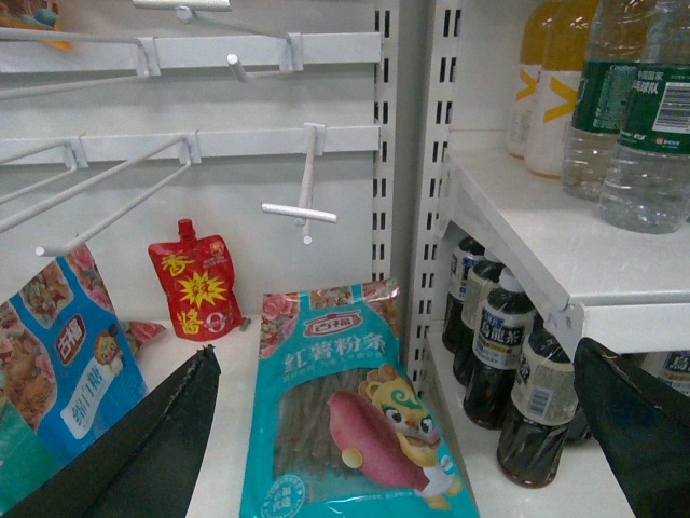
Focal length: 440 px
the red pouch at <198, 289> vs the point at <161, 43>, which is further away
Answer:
The red pouch at <198, 289>.
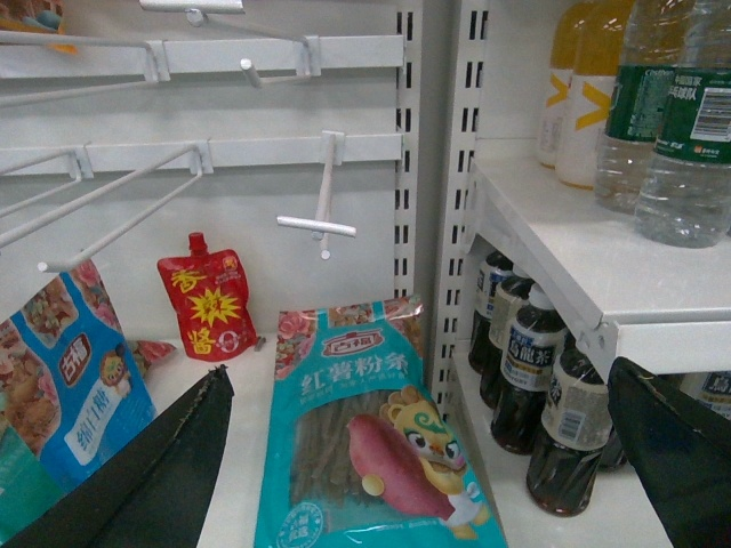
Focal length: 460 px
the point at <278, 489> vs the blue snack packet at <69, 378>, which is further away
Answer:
The point at <278, 489>.
